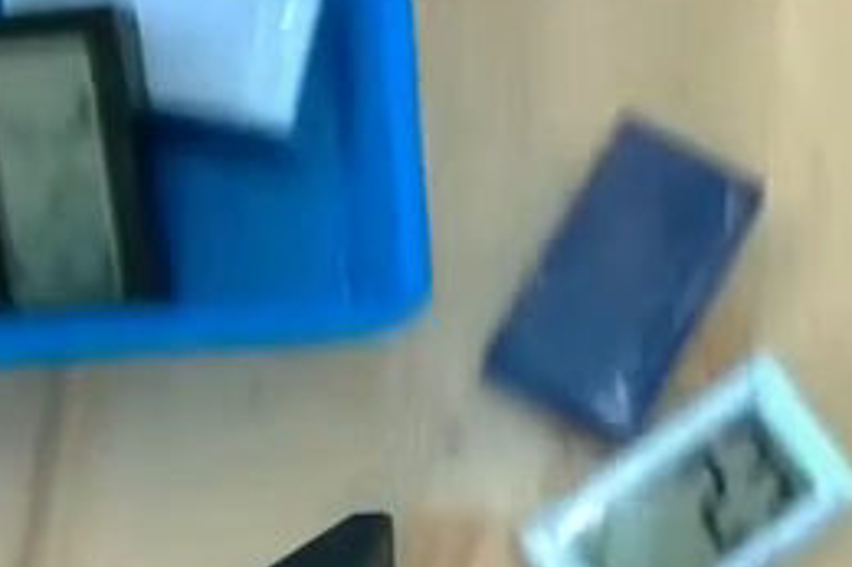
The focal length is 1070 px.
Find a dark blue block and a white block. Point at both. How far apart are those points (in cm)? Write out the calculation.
Dark blue block: at (643, 247), depth: about 21.5 cm
White block: at (227, 1), depth: about 21.5 cm
Difference across the image: about 9.8 cm
Depth difference = 21.5 - 21.5 = 0.0 cm
Distance = sqrt(difference across the image^2 + depth difference^2) = sqrt(9.8^2 + 0.0^2) = 9.8 cm
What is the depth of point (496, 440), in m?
0.222
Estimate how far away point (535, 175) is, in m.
0.233
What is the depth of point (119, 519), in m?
0.211
